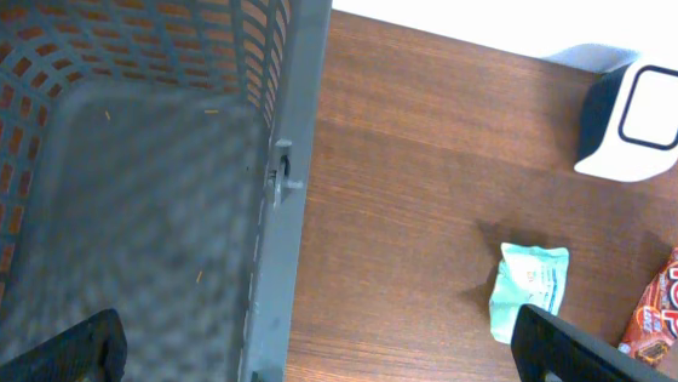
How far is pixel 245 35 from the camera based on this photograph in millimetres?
319

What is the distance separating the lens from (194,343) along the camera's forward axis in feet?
1.34

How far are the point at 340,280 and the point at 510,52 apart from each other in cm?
37.1

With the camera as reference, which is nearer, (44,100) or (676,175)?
(44,100)

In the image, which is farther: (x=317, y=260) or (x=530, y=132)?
(x=530, y=132)

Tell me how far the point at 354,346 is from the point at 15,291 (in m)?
0.36

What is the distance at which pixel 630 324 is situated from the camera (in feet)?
1.58

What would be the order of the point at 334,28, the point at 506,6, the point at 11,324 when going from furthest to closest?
1. the point at 334,28
2. the point at 506,6
3. the point at 11,324

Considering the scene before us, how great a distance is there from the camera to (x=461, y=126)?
502 mm

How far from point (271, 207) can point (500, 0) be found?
40.8cm

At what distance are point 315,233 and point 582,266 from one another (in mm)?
329

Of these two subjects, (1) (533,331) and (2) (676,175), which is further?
(2) (676,175)

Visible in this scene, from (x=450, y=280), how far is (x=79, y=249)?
415 millimetres

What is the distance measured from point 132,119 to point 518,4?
1.490ft

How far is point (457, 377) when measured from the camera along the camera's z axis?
44.8 cm

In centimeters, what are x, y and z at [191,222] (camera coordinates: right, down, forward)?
(-16.3, 3.5, 42.7)

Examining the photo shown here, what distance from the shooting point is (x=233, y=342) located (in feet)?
1.36

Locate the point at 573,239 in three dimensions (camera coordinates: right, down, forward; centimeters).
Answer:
(28.8, 6.0, 49.3)

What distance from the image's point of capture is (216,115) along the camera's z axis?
1.457ft

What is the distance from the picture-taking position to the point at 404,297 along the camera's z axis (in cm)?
45.7

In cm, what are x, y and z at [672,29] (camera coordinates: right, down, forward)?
(36.6, -17.7, 44.4)

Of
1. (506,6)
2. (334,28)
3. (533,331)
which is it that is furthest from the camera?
(334,28)

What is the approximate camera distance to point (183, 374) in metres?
0.40
